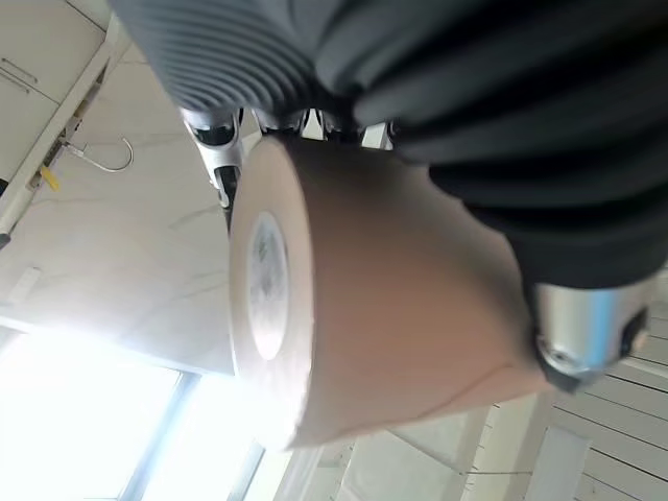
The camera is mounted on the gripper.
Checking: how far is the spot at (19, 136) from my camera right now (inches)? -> 49.7 in
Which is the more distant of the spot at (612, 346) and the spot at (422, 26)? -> the spot at (612, 346)
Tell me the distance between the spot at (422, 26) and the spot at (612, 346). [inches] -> 3.1 in
